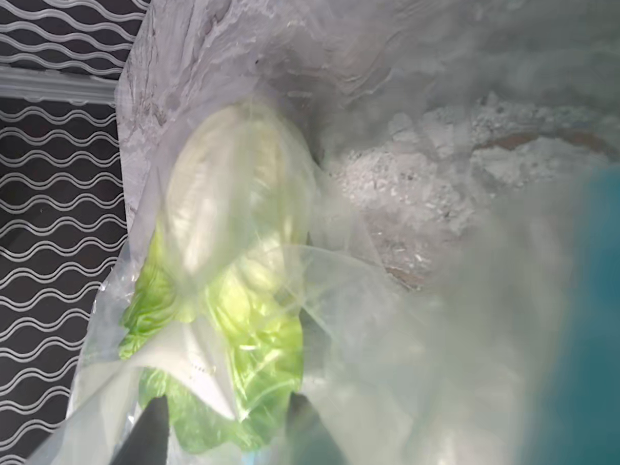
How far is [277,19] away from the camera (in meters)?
0.230

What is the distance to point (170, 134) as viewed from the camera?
378 millimetres

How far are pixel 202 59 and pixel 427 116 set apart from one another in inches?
9.45

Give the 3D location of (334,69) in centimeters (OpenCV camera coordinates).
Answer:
(1.1, -8.5, 19.8)

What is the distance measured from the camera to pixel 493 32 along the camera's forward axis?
144mm

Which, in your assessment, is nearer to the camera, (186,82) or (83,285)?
(186,82)

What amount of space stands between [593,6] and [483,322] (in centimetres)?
10.3

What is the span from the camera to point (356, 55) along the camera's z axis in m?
0.187

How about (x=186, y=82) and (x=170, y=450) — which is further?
(x=186, y=82)

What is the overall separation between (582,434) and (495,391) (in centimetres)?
2.4

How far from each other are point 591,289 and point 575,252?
0.037 ft

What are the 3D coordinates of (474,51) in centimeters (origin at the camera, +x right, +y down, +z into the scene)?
(6.0, -6.5, 14.9)

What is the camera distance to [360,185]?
0.193m

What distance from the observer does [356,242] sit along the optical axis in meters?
0.196

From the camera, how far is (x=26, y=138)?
54.1 cm

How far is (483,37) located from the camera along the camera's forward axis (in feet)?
0.479

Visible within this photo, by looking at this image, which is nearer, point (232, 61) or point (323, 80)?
point (323, 80)

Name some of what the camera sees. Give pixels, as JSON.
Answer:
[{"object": "chinese cabbage", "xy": [233, 219]}]
